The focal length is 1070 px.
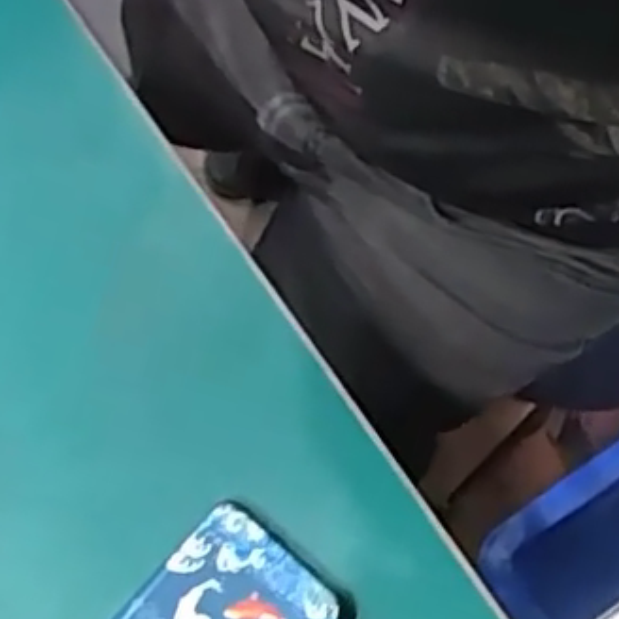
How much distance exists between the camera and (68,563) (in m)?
0.475

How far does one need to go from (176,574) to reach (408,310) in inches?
7.77

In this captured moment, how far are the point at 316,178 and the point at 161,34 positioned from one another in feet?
0.585

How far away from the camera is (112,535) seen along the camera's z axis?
477 mm

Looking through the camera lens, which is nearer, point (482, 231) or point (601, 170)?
point (601, 170)

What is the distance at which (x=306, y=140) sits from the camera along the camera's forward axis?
0.566 metres

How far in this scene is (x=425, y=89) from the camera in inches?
15.04

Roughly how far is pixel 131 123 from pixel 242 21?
0.102 meters

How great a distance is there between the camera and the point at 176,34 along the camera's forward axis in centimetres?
68.7

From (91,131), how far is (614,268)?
0.890ft

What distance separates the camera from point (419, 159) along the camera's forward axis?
483 mm

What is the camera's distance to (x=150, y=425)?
1.618 ft

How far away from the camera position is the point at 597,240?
51.7 cm

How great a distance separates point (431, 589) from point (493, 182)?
17.9 cm

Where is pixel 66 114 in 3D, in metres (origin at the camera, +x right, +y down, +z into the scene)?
(-0.121, -0.097, 0.547)

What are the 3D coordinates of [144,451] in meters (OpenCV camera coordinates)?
(-0.075, 0.065, 0.489)

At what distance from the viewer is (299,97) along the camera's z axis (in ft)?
1.868

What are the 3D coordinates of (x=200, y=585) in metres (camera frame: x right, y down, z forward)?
(-0.045, 0.116, 0.445)

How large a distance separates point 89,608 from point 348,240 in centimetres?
23.9
